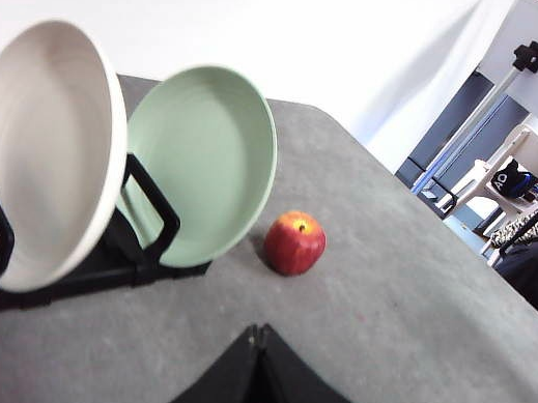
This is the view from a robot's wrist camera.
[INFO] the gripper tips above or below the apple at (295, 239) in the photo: below
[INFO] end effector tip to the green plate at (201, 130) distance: 39.8cm
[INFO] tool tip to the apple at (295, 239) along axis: 41.7cm
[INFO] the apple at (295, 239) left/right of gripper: right
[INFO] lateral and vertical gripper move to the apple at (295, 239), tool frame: right: 4.3cm; down: 11.7cm
